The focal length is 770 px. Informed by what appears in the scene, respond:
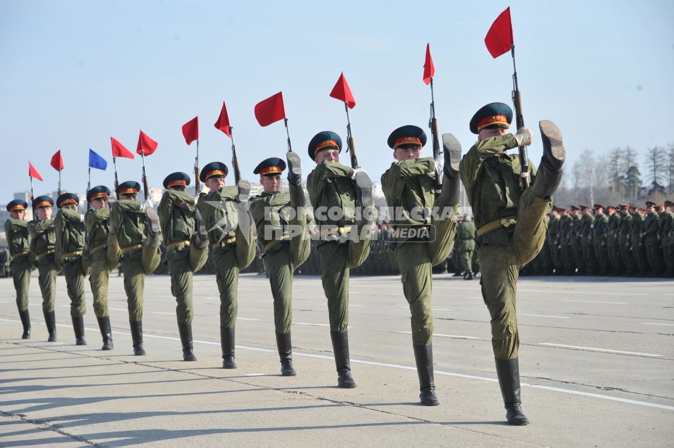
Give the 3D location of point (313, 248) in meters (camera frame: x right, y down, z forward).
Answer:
(-1.18, 1.22, 38.41)

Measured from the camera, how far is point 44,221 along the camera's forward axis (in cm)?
1258

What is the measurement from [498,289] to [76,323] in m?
8.25

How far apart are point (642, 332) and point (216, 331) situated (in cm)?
685

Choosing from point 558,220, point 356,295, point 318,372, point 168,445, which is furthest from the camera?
point 558,220

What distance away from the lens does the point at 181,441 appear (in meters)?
5.40

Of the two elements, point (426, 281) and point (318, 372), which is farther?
point (318, 372)

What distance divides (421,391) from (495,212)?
169 centimetres

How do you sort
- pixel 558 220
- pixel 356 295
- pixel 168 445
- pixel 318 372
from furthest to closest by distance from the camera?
pixel 558 220 → pixel 356 295 → pixel 318 372 → pixel 168 445

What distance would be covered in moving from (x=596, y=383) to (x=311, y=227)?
11.5 ft

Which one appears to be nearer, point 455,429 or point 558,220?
point 455,429

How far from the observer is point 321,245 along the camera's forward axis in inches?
297

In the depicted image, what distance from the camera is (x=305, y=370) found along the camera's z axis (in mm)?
8422

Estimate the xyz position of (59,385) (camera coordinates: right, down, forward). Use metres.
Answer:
(-2.93, 1.71, 8.12)

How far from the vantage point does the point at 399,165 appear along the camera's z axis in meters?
6.60

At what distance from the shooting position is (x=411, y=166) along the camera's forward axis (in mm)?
6586

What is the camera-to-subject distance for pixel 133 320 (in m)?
10.5

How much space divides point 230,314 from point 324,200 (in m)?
2.45

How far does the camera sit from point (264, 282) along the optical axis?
3055 centimetres

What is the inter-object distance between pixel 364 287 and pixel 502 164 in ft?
60.3

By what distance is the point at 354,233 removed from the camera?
729cm

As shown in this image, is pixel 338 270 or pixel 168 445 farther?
pixel 338 270

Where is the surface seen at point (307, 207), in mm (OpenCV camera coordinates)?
(-328, -179, 8523)
